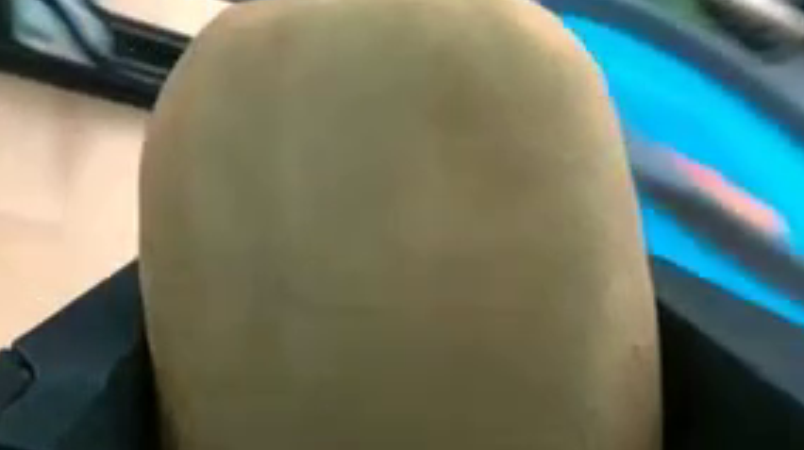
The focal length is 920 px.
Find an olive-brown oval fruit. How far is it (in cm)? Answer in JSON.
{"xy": [400, 309], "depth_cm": 6.6}
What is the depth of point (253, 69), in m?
0.07
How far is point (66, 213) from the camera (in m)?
0.46
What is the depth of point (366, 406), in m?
0.07
